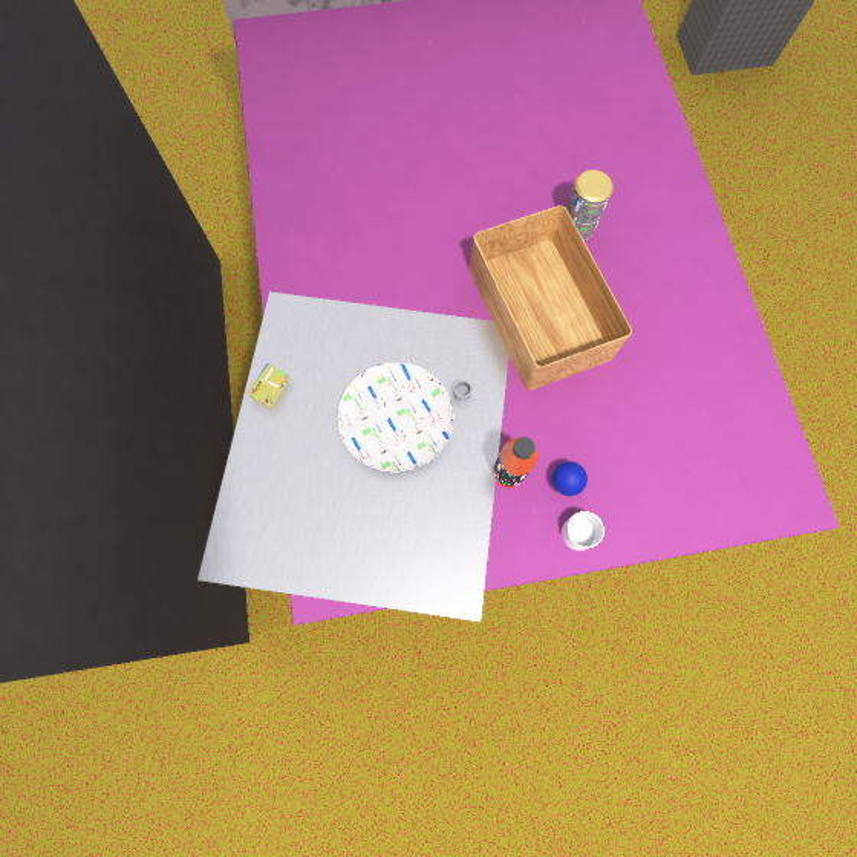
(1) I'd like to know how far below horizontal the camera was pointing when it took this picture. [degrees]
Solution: 72
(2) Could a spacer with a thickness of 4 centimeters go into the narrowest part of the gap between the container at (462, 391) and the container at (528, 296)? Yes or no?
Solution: Yes
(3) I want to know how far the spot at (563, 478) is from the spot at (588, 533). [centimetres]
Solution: 10
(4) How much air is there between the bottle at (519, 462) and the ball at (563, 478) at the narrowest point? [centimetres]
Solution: 4
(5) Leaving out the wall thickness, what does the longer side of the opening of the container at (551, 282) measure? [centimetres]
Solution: 26
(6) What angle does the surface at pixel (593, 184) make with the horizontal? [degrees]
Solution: 0
